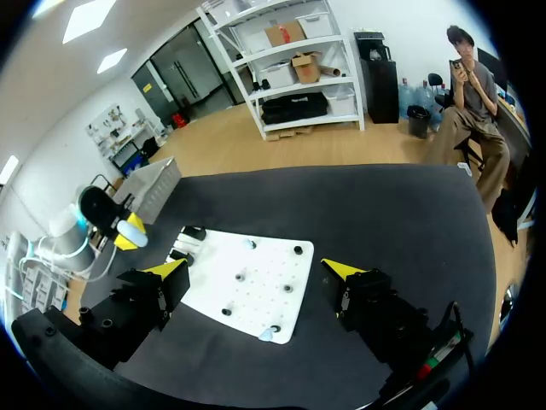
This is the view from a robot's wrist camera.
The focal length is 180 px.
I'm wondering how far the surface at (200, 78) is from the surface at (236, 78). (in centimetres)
239.2 cm
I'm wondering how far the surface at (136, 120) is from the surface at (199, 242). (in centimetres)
481.0 cm
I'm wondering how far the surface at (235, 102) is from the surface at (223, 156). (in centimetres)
211.9 cm
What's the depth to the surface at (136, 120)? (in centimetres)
344.2 cm
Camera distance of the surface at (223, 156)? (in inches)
85.4 in
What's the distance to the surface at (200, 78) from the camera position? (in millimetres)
3125 mm
